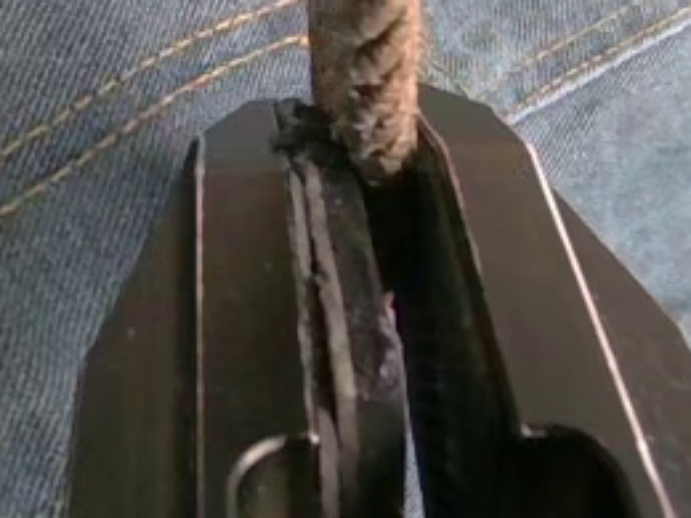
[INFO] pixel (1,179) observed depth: 0.13 m
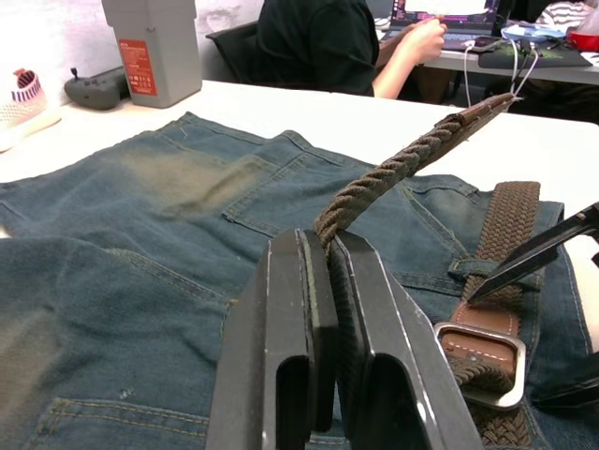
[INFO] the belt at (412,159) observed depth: 0.10 m
